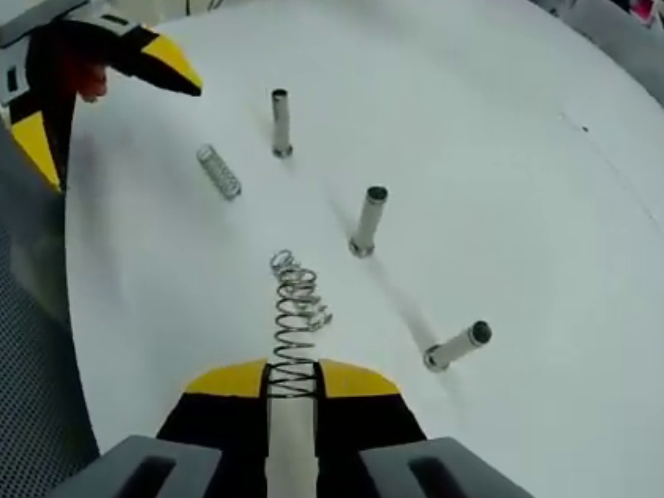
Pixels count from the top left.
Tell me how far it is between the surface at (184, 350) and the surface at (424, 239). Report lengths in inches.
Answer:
Around 6.9 inches.
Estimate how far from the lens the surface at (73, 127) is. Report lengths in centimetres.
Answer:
Approximately 27.4 centimetres.
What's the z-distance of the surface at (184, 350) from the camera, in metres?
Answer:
It's 0.181 metres away.
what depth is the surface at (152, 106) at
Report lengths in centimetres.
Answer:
Somewhere near 29.3 centimetres.
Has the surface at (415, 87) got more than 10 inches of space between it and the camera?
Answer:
Yep
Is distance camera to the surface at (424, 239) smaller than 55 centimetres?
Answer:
Yep
